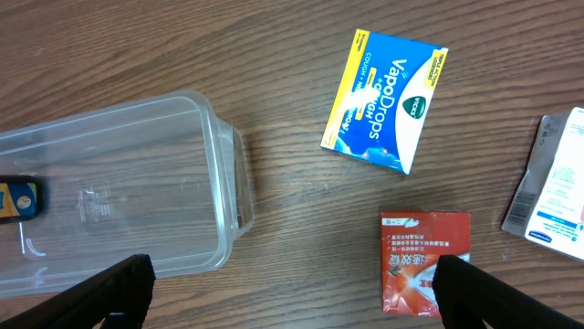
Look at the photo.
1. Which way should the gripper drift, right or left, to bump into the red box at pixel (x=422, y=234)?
Right
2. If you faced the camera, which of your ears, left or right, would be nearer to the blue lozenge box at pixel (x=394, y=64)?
Left
